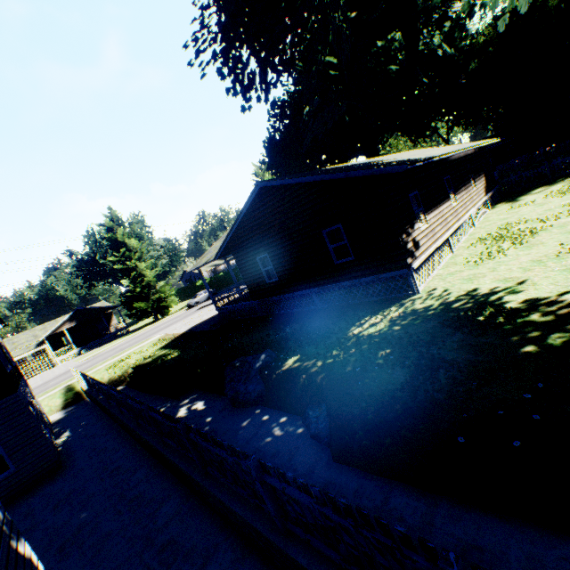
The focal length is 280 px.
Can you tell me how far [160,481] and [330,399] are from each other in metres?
5.55

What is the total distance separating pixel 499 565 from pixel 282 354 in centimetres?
762

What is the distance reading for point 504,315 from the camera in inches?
277

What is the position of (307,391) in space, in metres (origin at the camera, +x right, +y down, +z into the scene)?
(0.65, 3.05, 8.18)

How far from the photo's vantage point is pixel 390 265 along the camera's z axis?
435 inches

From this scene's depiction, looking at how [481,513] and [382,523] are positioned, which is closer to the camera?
[382,523]

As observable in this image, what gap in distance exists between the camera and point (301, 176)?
11617mm

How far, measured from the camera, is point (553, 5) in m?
29.9

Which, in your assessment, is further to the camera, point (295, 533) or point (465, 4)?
point (465, 4)

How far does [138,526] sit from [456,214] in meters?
18.0

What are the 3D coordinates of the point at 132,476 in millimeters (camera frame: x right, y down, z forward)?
(-4744, 5933, 8852)

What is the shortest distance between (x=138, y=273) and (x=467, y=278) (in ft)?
141

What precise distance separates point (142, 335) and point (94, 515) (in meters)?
29.3

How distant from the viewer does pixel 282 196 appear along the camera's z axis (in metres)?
13.2

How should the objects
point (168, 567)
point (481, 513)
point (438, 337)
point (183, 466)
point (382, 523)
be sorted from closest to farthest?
point (382, 523) → point (481, 513) → point (168, 567) → point (183, 466) → point (438, 337)

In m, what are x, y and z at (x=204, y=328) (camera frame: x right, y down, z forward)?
(-6.30, 3.37, 22.27)

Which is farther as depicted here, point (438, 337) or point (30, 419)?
point (30, 419)

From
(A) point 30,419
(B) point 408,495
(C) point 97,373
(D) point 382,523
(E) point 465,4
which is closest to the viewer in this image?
(D) point 382,523

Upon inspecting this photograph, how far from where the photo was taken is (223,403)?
36.2 ft

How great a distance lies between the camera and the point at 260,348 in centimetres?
1212

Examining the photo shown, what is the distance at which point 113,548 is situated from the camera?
6438 millimetres

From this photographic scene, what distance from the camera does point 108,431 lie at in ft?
42.8

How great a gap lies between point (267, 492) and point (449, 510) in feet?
9.60
